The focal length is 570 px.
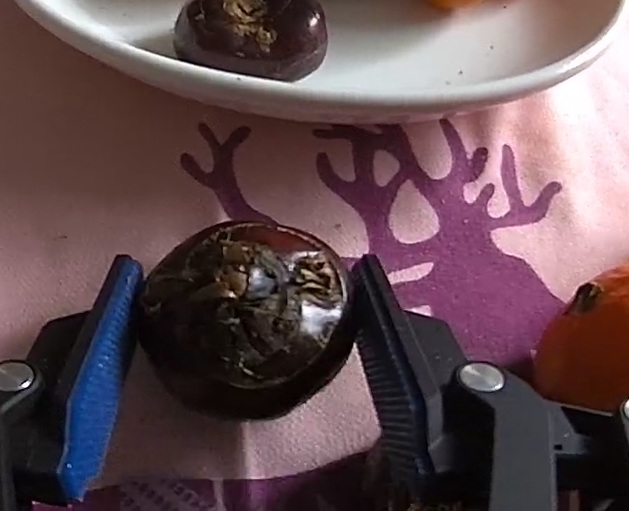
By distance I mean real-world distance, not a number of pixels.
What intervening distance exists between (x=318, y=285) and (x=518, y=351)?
0.207 feet

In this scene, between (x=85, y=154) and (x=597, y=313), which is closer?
(x=597, y=313)

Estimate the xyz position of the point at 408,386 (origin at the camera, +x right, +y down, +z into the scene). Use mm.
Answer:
(15, 21, 87)

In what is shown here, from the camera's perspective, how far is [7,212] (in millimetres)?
138

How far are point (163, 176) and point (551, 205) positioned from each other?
0.114 metres

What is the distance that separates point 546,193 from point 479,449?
0.353 feet

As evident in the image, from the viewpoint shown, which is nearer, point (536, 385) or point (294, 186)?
point (536, 385)

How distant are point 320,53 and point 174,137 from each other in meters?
0.048

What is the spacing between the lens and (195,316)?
100 mm

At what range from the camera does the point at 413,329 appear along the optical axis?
0.100m

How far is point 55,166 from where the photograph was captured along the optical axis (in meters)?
0.146

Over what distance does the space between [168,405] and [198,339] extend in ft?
0.107

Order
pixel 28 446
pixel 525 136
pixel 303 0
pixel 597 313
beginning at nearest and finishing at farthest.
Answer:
pixel 28 446, pixel 597 313, pixel 303 0, pixel 525 136

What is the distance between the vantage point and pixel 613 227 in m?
0.160

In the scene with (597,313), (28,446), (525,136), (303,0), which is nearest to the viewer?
(28,446)

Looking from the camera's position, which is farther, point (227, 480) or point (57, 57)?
point (57, 57)

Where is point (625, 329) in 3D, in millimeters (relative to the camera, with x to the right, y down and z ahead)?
(64, 18, 104)

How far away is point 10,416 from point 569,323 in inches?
4.25

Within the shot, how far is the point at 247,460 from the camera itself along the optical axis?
0.395 feet

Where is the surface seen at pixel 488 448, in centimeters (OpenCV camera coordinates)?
(2.5, 2.8, 7.4)

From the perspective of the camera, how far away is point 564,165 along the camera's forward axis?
167 millimetres

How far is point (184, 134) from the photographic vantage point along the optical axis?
15.6cm

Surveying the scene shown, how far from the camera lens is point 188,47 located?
0.459 ft
